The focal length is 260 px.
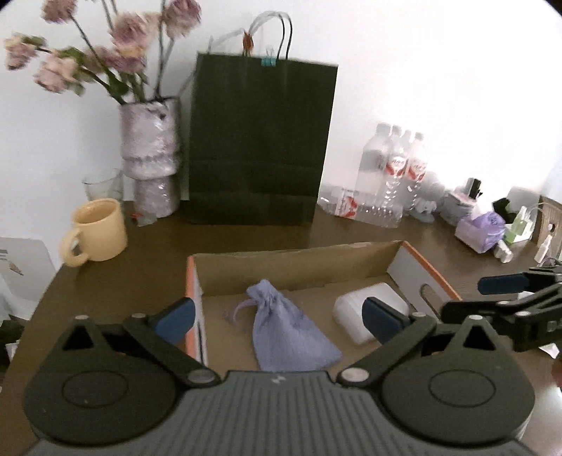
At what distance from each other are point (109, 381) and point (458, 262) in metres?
0.631

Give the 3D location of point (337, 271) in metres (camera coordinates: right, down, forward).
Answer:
(0.088, 0.055, 0.393)

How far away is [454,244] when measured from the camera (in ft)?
1.816

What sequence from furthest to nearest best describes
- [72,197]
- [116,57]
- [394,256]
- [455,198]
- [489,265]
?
[455,198], [72,197], [489,265], [394,256], [116,57]

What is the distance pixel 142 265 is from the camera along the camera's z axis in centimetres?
39.2

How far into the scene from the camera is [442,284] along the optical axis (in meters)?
0.316

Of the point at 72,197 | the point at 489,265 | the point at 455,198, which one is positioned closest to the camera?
the point at 489,265

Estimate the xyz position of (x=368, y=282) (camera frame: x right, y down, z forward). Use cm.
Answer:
(14.8, 7.9, 41.2)

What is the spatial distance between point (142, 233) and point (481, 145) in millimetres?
961

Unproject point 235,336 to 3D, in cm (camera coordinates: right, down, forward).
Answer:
(-5.4, 12.4, 30.3)

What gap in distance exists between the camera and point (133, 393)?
0.152 feet

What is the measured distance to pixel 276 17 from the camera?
406mm

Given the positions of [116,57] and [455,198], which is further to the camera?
[455,198]

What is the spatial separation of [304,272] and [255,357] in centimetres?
14.5

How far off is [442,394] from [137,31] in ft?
1.451

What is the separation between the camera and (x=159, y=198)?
49.9cm

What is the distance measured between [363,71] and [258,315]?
1.805 feet

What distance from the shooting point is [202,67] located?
37.0cm

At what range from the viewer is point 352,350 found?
0.982 ft

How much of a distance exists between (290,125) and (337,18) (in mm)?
296

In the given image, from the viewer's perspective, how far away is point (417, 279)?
36.5cm

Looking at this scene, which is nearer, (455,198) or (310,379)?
(310,379)

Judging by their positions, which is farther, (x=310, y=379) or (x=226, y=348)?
(x=226, y=348)
